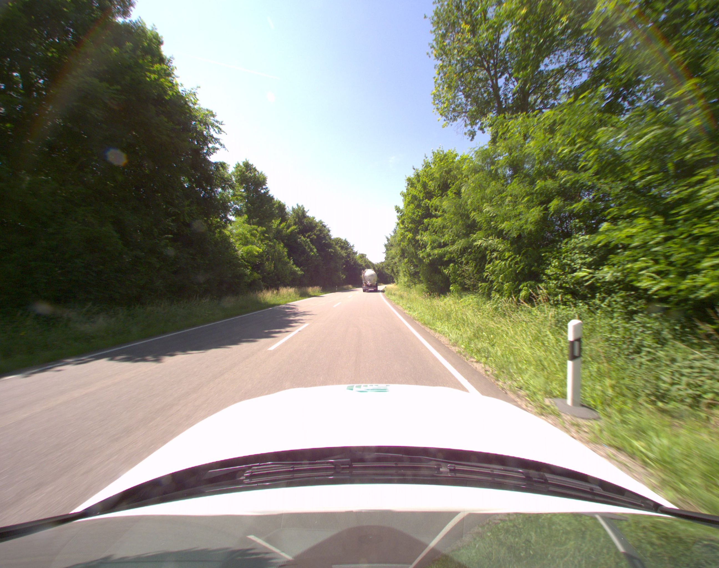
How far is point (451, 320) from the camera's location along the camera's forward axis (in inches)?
401

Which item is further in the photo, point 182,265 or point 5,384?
point 182,265

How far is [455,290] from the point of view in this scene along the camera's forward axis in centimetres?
1746

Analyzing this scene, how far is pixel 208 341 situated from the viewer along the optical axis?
7.32m

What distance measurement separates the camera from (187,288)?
641 inches

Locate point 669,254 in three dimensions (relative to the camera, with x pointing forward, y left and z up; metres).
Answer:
(4.72, -5.34, 0.49)

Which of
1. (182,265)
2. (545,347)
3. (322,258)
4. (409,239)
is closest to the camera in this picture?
(545,347)

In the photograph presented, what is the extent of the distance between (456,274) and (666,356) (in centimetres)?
1290

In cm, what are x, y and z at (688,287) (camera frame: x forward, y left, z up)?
(439, -528, -8)

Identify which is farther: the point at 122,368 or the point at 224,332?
the point at 224,332

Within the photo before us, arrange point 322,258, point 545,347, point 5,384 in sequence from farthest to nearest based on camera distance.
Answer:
point 322,258, point 545,347, point 5,384

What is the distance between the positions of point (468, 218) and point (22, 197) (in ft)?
52.8

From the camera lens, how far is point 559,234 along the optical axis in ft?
29.0

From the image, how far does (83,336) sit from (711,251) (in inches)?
523

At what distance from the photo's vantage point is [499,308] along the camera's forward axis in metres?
9.65

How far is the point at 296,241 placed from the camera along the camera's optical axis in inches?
1850

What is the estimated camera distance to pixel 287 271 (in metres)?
33.2

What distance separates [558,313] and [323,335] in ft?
21.9

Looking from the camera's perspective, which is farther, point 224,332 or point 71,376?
point 224,332

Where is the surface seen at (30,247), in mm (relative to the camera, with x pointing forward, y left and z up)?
(8517, 10583, 1088)

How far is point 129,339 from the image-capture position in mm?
7612

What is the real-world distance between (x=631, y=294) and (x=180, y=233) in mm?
19440

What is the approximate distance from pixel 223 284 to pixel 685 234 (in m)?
23.3
